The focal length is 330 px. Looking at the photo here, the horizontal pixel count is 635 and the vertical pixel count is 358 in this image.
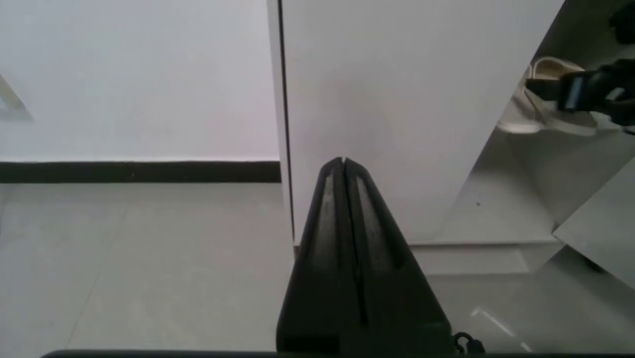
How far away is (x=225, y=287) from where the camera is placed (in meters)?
0.620

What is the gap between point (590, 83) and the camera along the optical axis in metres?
0.326

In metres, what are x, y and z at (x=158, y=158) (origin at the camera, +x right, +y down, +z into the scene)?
(-0.353, -0.045, 0.715)

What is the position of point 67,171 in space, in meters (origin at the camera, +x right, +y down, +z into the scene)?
(-0.566, -0.016, 0.722)

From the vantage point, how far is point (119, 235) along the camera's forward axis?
679 mm

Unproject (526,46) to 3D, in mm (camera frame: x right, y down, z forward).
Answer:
(185, -117, 288)

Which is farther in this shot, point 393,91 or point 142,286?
point 142,286

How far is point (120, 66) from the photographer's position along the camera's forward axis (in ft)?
1.851

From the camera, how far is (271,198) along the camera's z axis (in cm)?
74.6

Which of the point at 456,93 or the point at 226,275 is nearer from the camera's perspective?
the point at 456,93

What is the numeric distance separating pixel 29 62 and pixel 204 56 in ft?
1.002

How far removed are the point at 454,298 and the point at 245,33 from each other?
614 millimetres

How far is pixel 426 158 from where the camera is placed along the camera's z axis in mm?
386

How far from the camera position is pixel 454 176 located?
413 mm

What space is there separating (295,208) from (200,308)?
1.018 ft

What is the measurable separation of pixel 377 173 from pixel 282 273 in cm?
33.6

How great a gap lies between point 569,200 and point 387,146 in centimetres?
38.0

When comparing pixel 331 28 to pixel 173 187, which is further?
pixel 173 187

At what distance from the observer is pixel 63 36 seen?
0.525m

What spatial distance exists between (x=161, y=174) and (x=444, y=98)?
63.6 centimetres

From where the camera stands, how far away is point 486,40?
0.283m

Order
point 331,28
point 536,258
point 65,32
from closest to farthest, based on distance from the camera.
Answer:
point 331,28, point 65,32, point 536,258

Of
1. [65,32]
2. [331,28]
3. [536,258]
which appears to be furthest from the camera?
[536,258]
